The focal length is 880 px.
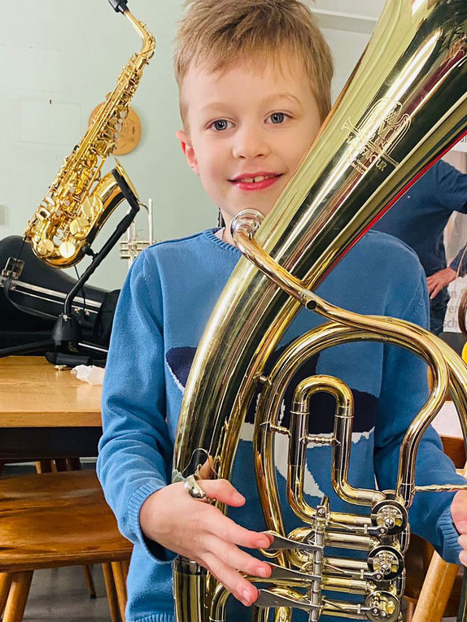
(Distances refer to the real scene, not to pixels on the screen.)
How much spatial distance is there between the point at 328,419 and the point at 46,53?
318 cm

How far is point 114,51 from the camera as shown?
380 centimetres

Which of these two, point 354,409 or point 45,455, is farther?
point 45,455

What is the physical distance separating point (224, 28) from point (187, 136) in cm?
12

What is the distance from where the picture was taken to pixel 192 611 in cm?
68

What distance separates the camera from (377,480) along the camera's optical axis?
947 mm

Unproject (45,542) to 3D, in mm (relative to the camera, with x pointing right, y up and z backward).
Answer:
(-325, -399, -1486)

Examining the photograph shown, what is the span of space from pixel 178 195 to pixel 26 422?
2.78m

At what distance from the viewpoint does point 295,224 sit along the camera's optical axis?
658mm

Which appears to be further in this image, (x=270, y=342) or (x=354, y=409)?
(x=354, y=409)

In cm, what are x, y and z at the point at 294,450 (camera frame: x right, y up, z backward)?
(5, -11, -67)

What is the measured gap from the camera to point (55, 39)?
373 cm

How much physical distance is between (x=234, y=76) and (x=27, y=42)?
3.05 meters

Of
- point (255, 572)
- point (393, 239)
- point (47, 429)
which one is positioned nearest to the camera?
point (255, 572)

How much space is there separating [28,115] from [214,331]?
3246mm

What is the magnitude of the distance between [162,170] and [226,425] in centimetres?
325

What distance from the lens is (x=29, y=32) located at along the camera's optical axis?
371 cm

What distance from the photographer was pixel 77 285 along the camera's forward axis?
1.80m

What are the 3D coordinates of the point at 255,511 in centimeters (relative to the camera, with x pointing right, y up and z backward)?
(2, -19, -84)

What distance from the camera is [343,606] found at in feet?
2.06

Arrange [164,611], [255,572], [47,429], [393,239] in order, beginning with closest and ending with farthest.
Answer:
[255,572], [164,611], [393,239], [47,429]

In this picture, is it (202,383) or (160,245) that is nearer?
(202,383)

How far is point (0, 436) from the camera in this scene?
1185 mm
